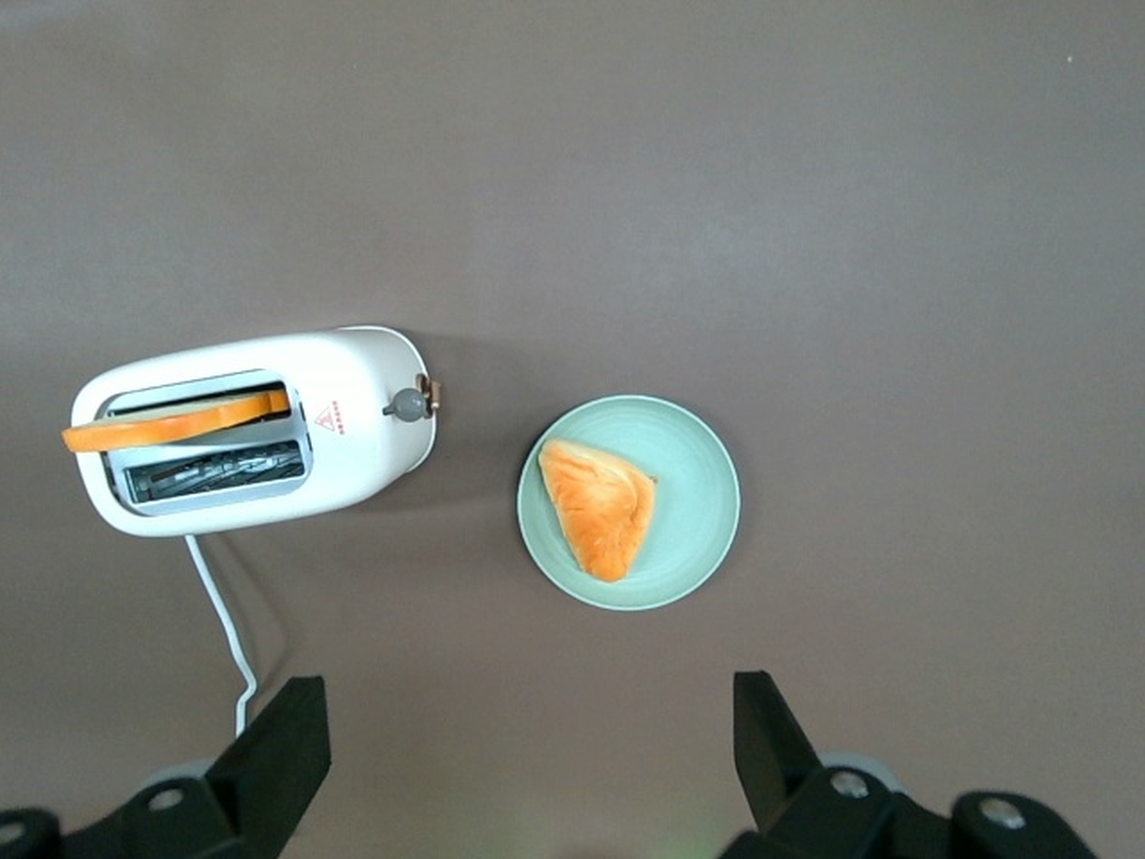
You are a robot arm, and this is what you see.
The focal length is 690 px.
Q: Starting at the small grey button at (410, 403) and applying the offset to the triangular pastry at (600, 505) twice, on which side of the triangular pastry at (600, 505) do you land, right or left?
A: Right
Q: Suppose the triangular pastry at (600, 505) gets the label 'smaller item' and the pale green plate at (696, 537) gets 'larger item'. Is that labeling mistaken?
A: No
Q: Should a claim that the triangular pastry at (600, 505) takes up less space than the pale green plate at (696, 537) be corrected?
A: No
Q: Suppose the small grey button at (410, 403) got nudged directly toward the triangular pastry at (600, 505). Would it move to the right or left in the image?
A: Right
